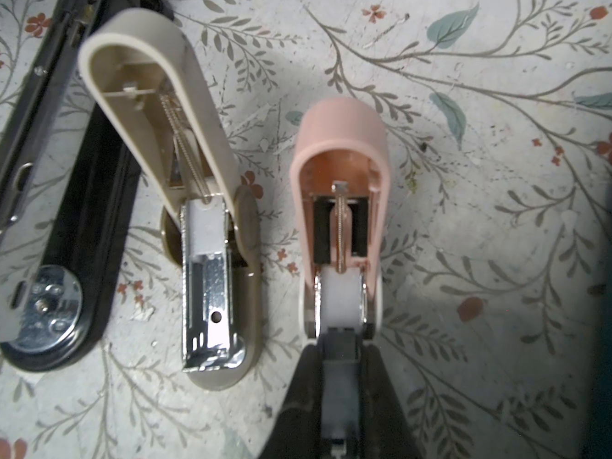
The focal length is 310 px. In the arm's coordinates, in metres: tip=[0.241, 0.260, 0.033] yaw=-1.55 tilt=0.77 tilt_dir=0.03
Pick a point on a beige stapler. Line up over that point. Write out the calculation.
Beige stapler: pixel (166, 110)
Going straight down, the gripper lands at: (338, 362)
Gap right in the picture ≈ -0.046 m
Gap up in the picture ≈ 0.064 m
Picture right, in the arm's axes = (cos(yaw), sin(yaw)) = (cos(-1.55), sin(-1.55)) = (0.021, -1.000)
Picture up, in the arm's axes = (-sin(yaw), cos(yaw)) = (1.000, 0.021)
Move = gap right · picture right + gap up · picture up = -0.046 · (0.021, -1.000) + 0.064 · (1.000, 0.021) = (0.063, 0.047) m
New position = tip + move = (0.241, 0.260) + (0.063, 0.047) = (0.304, 0.307) m
Distance to move = √(0.063² + 0.047²) = 0.079 m
Already lined up (within 0.02 m)? 0.079 ≥ 0.02, so no
